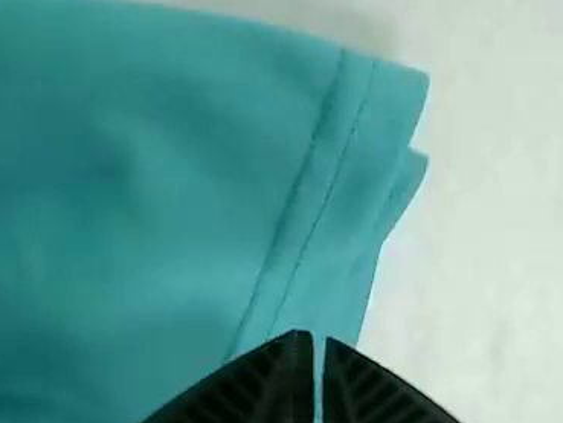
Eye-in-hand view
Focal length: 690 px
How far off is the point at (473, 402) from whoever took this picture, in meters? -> Looks like 0.174 meters.
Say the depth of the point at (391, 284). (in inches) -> Approximately 6.7 inches.
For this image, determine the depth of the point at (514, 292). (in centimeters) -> Looks like 17.0 centimeters.
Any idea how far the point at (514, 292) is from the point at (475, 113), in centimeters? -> Roughly 4.6 centimeters in a straight line.
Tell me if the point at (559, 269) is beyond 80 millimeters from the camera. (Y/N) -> Y
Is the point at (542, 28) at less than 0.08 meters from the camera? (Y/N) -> N
